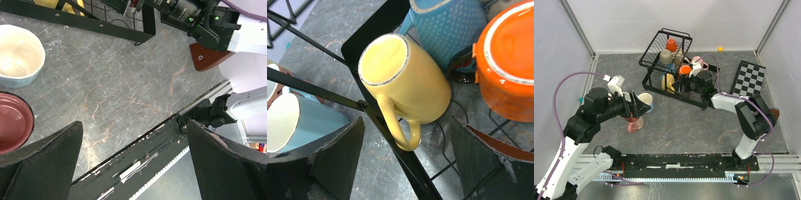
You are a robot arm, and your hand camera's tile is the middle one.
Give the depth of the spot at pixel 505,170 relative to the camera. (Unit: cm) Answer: 6.2 cm.
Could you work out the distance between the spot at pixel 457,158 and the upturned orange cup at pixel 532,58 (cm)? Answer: 9.0 cm.
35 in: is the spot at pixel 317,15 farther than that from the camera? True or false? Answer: False.
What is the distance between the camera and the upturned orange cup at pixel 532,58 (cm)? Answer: 12.4 cm.
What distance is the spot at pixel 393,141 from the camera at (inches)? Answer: 7.5 in.
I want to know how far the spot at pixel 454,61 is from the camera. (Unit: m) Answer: 0.185 m.
